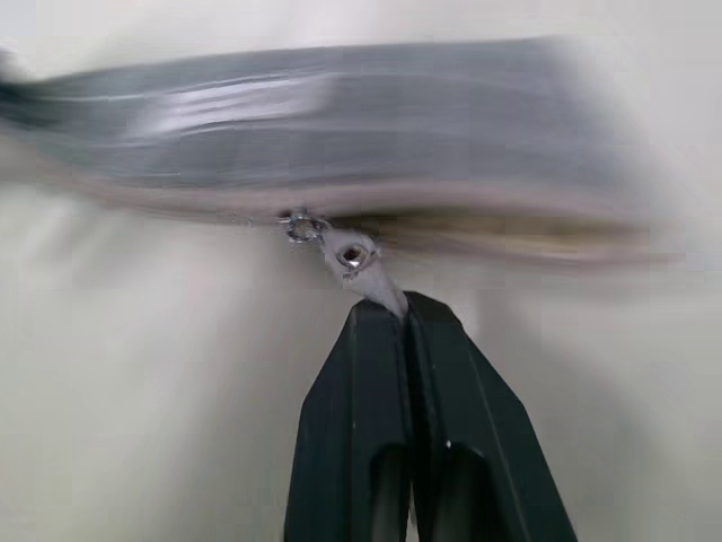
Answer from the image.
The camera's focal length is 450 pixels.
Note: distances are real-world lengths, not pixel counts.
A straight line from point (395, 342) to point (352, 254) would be 3 cm long.
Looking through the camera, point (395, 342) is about 7 cm away.
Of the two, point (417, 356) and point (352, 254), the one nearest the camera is point (417, 356).
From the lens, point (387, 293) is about 9 cm away.
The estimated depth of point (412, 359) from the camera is 7 cm.
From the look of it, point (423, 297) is 9 cm from the camera.
